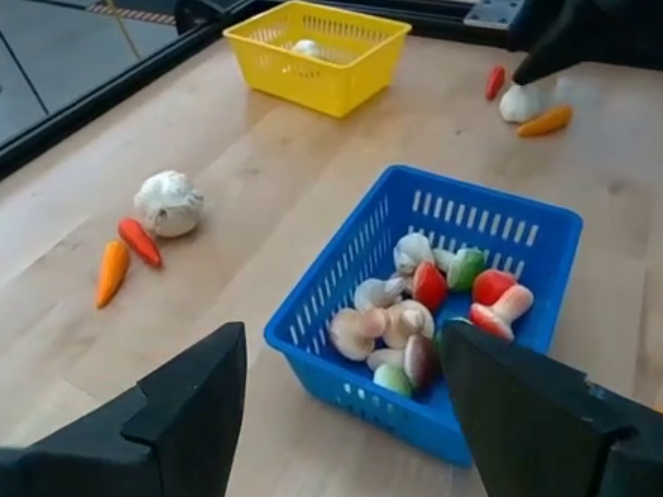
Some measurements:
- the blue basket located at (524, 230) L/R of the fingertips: Right
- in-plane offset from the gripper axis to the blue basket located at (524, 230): Right: 12.0 cm and down: 2.1 cm
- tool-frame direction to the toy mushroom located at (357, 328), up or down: Down
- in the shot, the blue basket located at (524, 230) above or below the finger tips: Above
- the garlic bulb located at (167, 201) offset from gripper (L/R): Left: 9.9 cm
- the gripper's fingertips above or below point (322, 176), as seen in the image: Below
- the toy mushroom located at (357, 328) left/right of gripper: Right
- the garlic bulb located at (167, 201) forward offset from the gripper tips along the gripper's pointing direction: 22.9 cm
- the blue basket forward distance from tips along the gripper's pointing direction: 17.2 cm
